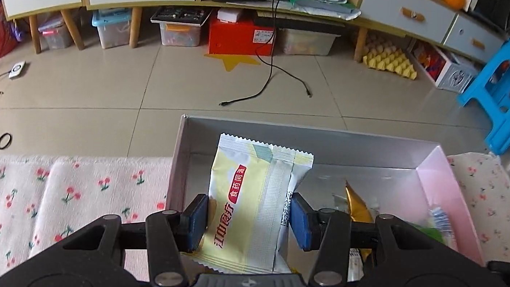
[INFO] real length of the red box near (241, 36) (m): 0.217
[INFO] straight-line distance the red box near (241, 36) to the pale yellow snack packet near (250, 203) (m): 0.815
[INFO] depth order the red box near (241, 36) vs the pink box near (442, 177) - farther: red box
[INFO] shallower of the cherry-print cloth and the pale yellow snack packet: pale yellow snack packet
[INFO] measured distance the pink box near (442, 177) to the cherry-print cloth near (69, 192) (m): 0.340
